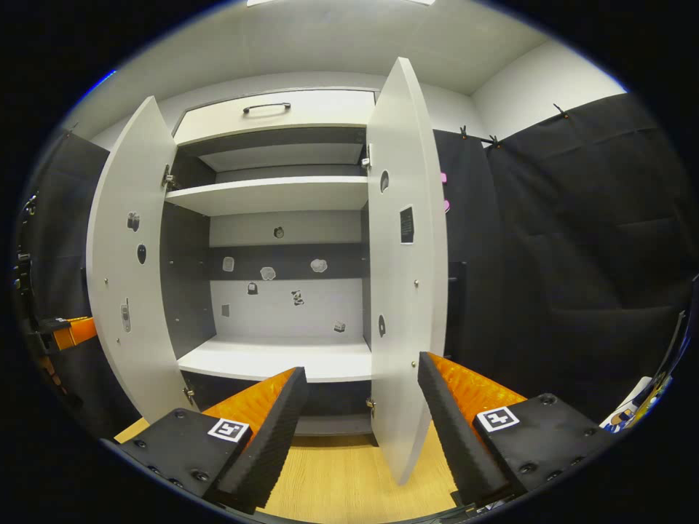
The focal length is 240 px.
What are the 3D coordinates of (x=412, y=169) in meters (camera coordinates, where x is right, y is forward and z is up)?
(0.043, 0.147, 0.073)

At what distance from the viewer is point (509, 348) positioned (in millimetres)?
577

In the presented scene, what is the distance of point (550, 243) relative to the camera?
0.47 m

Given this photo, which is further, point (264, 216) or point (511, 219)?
point (511, 219)

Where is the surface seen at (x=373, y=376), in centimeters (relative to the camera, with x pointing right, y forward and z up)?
(3.4, 29.0, -18.2)

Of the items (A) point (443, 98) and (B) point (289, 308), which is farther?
(A) point (443, 98)

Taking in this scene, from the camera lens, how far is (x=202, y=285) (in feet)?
1.34

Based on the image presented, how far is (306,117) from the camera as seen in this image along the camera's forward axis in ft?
0.89

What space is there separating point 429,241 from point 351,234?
0.36 meters

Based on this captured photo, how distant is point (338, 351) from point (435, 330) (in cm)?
31.2

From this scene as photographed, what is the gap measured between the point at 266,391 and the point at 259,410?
0.02 meters

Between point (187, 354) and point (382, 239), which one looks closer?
point (382, 239)

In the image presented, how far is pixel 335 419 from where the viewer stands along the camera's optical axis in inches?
13.18

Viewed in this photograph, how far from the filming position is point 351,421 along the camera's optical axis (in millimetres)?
330

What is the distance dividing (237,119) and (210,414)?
393 millimetres

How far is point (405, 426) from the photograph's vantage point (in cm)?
15.7

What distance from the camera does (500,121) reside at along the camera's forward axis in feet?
2.62

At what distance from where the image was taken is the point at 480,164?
622mm

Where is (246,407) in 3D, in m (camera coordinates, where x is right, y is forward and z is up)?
(-0.049, 0.081, -0.076)

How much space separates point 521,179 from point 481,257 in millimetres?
323

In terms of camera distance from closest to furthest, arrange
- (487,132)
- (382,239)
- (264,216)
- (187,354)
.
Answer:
1. (382,239)
2. (187,354)
3. (264,216)
4. (487,132)

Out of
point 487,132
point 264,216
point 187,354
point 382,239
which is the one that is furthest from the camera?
point 487,132

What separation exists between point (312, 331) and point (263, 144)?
1.385 ft
